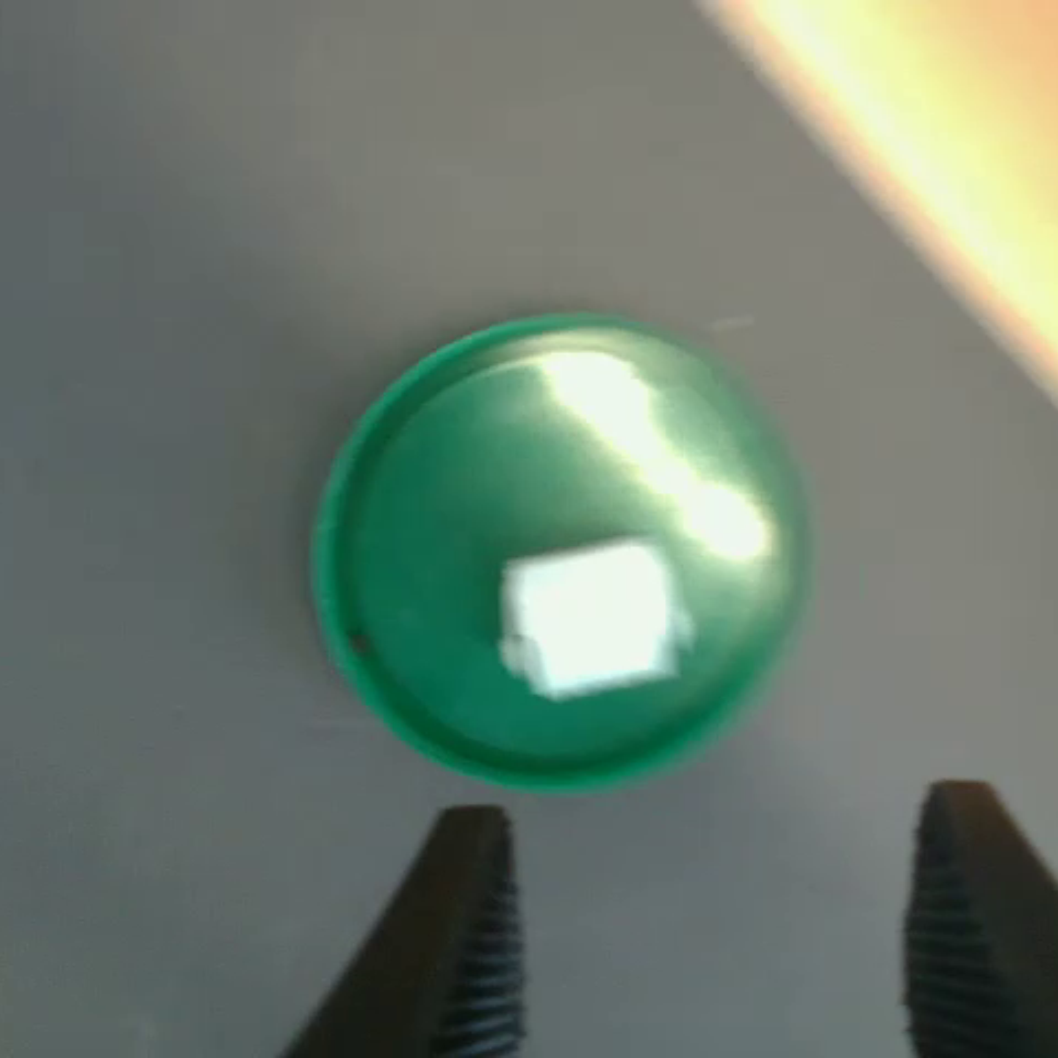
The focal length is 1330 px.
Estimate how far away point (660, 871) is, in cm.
27.0
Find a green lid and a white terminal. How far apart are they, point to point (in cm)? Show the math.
Green lid: at (547, 435), depth ≈ 25.0 cm
White terminal: at (596, 618), depth ≈ 24.8 cm
Gap across the image ≈ 3.5 cm
Depth gap = 25.0 - 24.8 = 0.2 cm
Distance = √(gap across the image² + depth gap²) = √(3.5² + 0.2²) = 3.5 cm
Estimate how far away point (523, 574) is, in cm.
24.9
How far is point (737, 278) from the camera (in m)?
0.25
